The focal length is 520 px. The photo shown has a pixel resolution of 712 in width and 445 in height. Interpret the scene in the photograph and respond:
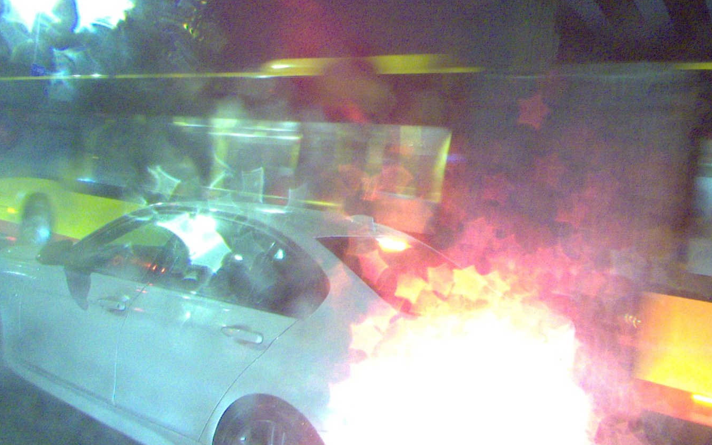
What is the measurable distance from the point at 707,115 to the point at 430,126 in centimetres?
219

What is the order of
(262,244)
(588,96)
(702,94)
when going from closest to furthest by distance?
1. (262,244)
2. (702,94)
3. (588,96)

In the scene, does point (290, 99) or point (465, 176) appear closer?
point (465, 176)

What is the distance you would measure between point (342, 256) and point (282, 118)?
352 cm

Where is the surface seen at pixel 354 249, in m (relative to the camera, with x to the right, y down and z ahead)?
(-0.01, 0.14, 2.78)

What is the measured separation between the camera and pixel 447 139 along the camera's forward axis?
6.90 metres

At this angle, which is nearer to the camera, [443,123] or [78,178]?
[443,123]

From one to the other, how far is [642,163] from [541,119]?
859 mm

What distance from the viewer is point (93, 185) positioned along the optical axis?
24.9 ft

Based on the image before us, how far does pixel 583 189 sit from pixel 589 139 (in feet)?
1.27

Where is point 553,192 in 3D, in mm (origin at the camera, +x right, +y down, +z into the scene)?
(1627, -240, 4230)

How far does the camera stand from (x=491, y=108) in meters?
4.52

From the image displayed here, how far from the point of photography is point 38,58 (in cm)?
2509

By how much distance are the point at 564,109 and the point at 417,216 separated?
1858 mm

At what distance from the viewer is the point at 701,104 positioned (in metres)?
3.74

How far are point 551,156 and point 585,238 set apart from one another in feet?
2.29

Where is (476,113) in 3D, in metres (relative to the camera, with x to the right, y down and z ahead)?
(1.05, -0.91, 4.48)

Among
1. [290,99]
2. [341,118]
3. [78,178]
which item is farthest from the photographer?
[78,178]

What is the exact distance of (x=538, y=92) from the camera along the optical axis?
437 centimetres

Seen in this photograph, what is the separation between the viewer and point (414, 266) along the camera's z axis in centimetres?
291

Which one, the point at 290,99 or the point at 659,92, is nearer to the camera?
the point at 659,92

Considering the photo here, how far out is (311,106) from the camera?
18.1ft

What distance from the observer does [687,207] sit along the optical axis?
371 cm
